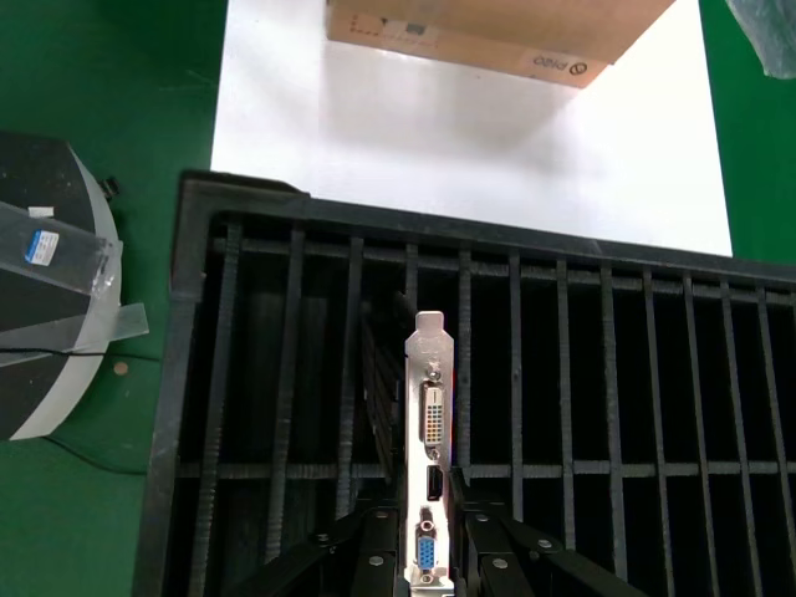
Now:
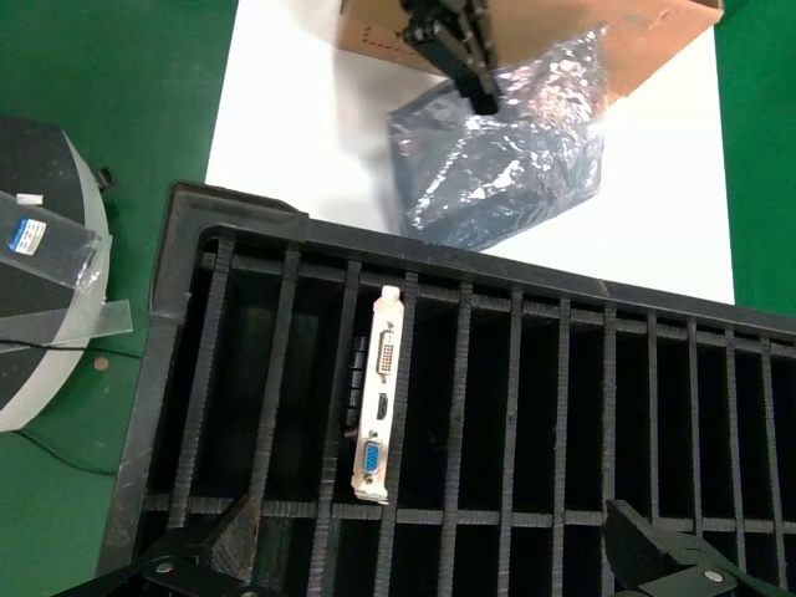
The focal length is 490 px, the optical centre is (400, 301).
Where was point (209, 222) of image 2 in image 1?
[218, 206]
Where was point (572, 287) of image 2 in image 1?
[567, 248]
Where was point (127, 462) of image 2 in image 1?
[159, 431]
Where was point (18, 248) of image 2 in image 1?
[33, 259]
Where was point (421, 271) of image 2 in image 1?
[420, 242]
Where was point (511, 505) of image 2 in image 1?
[522, 458]
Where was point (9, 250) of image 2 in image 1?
[25, 262]
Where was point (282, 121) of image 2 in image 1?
[279, 113]
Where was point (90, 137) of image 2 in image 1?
[92, 149]
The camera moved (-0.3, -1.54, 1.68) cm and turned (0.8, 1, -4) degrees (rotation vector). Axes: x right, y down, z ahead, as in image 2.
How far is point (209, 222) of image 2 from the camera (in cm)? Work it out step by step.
Same point in image 1: (218, 206)
Lens distortion: small
Without the rotation = (218, 206) rotated by (-0.8, -1, 4) degrees = (216, 200)
Parallax in y = 200 - 222 = -22 px
Pixels from centre = 200 - 301 = -101 px
Depth = (focal length * move down - pixels from centre * move ahead) / parallax = (490 * (-1.54) - (-101) * 1.68) / (-22) = (-754.6 - (-169.68)) / (-22) = -584.92 / (-22) = 26.6 cm
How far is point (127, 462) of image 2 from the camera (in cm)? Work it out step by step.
Same point in image 1: (159, 431)
Lens distortion: small
Without the rotation = (159, 431) rotated by (-0.8, -1, 4) degrees = (139, 422)
Parallax in y = 422 - 462 = -40 px
Pixels from centre = 422 - 301 = 121 px
Depth = (focal length * move down - pixels from centre * move ahead) / parallax = (490 * (-1.54) - 121 * 1.68) / (-40) = (-754.6 - 203.28) / (-40) = -957.88 / (-40) = 23.9 cm
